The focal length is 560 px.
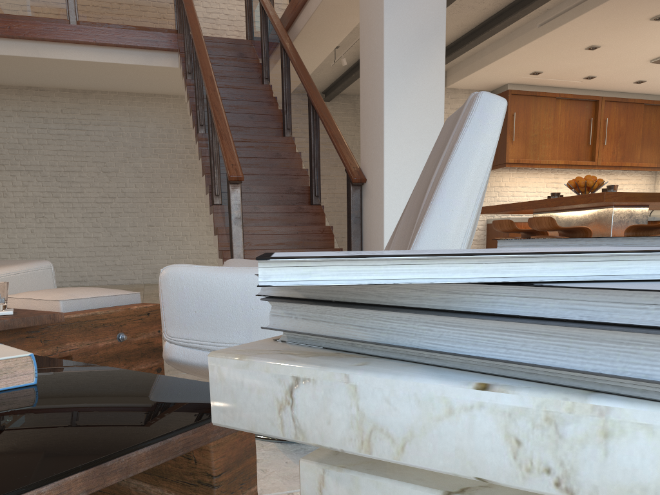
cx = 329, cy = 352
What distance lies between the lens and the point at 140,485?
929mm

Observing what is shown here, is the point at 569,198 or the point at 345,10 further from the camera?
the point at 345,10

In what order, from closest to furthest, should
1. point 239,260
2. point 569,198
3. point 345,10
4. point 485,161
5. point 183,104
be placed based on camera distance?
point 485,161, point 239,260, point 569,198, point 345,10, point 183,104

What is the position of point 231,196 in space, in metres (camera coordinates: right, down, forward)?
(-0.68, -1.08, 3.90)

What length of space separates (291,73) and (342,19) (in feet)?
2.87

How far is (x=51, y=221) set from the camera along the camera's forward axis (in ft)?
27.6

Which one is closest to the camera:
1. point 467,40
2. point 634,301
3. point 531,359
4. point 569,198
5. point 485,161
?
point 634,301

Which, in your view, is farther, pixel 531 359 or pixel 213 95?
pixel 213 95

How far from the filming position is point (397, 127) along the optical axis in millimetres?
3764

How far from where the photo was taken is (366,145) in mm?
4046

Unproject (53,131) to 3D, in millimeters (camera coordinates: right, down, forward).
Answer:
(-4044, -3228, 8227)

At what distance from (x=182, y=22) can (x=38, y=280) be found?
556 centimetres

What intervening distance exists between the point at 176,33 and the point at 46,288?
5791mm

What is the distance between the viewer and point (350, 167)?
4.15 meters

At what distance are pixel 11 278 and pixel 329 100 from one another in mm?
7755

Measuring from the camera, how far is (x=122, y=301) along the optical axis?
2191 millimetres

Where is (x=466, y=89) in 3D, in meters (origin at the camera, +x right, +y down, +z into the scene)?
(2.04, -3.93, 8.41)

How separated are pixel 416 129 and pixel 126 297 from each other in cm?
248

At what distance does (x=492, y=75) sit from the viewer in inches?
305

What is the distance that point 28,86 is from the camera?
803 cm

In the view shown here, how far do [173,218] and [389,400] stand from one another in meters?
9.21

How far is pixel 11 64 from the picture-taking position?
7.07 m

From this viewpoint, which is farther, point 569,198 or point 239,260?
point 569,198
